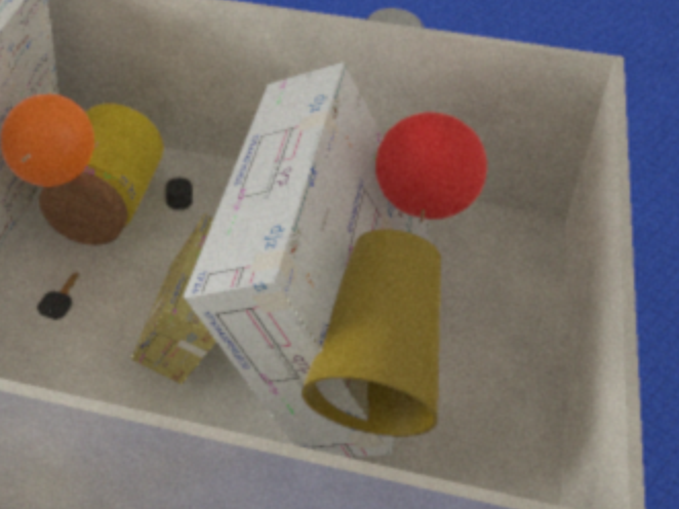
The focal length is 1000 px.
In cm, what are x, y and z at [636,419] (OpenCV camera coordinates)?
(15.3, 8.4, 54.7)

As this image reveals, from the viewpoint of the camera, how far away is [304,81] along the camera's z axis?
0.733m

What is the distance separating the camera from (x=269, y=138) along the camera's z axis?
69.5 cm

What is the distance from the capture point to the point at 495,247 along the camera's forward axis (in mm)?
859

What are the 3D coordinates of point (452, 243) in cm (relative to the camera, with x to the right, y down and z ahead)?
(9.4, -1.1, 85.9)

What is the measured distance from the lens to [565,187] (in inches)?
34.13

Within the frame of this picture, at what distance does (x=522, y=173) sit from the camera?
86.4 centimetres

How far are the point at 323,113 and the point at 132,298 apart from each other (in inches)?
8.99

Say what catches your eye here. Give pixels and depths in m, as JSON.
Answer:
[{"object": "jar", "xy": [105, 177], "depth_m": 0.782}, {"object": "cup", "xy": [384, 335], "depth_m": 0.602}]

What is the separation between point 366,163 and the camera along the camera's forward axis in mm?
731

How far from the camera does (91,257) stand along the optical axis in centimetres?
81.8

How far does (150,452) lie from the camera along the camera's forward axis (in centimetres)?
53.8
